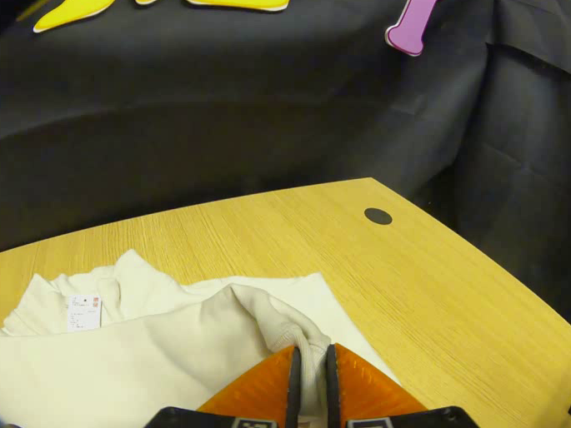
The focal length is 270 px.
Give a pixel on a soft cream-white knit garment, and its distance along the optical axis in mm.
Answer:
(121,351), 167 mm

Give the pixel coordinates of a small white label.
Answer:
(83,311)

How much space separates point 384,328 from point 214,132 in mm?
363

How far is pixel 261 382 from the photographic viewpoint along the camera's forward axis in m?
0.091

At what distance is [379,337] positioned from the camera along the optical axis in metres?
0.226

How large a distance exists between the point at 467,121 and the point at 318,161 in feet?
1.787

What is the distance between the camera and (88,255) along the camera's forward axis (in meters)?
0.275

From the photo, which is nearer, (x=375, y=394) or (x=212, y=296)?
(x=375, y=394)

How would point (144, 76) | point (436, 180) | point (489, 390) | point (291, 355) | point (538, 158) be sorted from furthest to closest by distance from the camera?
point (436, 180)
point (538, 158)
point (144, 76)
point (489, 390)
point (291, 355)

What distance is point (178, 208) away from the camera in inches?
15.64

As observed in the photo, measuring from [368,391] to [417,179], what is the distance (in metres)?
0.749

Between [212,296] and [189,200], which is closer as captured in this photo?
[212,296]

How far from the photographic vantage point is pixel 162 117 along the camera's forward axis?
1.019ft

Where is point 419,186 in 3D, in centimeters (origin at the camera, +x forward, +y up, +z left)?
(72.8, 10.4, -39.9)

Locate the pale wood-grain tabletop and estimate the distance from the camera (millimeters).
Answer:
(454, 301), 278 millimeters

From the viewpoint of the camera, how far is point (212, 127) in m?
0.361

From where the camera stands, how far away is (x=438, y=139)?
0.638 m

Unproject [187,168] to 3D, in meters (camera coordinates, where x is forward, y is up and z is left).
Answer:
(0.379, 0.079, 0.148)

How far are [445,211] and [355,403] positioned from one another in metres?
0.842

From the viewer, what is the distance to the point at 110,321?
7.70 inches
